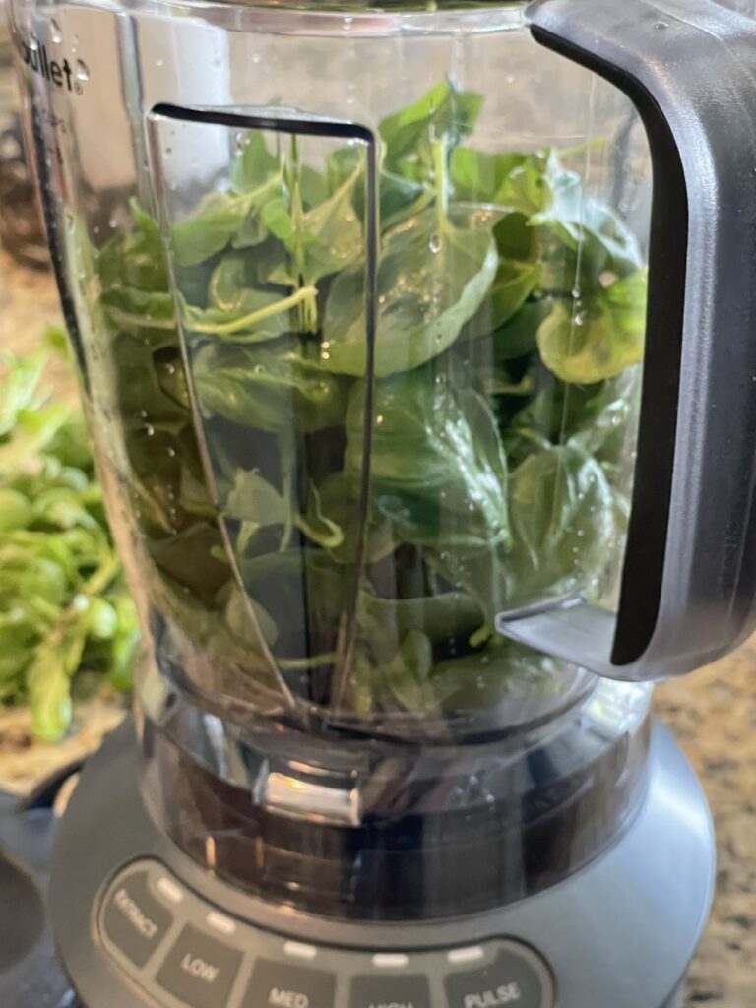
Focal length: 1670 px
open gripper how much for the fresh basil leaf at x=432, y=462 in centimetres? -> 3.6 cm
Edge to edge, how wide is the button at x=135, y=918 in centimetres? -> 2.4 cm
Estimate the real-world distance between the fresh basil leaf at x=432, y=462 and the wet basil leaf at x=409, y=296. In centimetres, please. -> 4.2 cm
